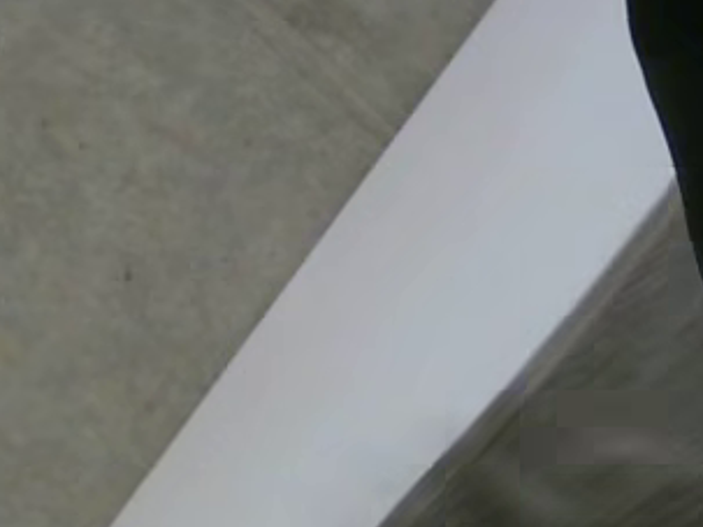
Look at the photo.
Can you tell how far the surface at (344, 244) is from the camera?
644 mm, roughly.

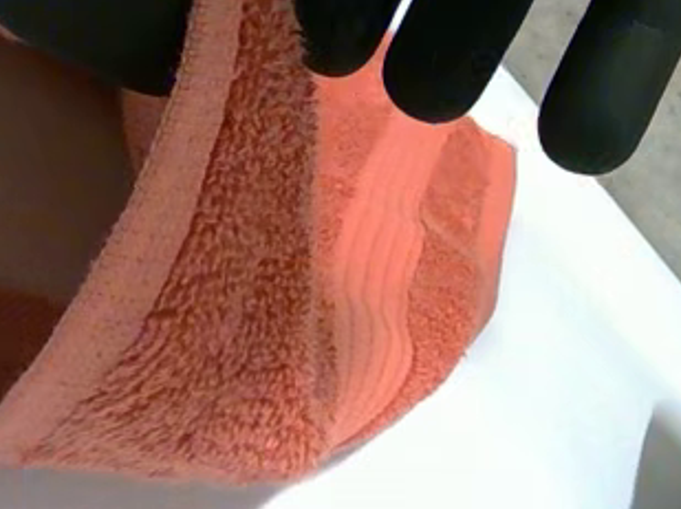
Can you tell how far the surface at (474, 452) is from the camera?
291 mm, roughly.

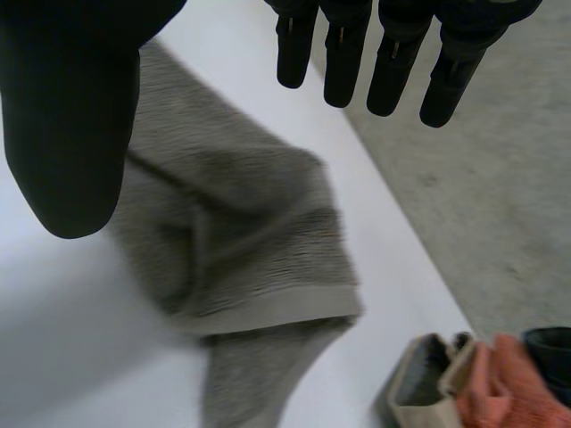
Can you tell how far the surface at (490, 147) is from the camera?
583 mm, roughly.

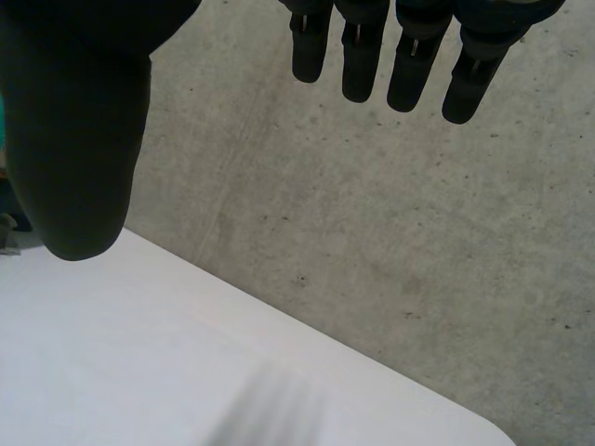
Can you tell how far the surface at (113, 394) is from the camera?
357 mm, roughly.

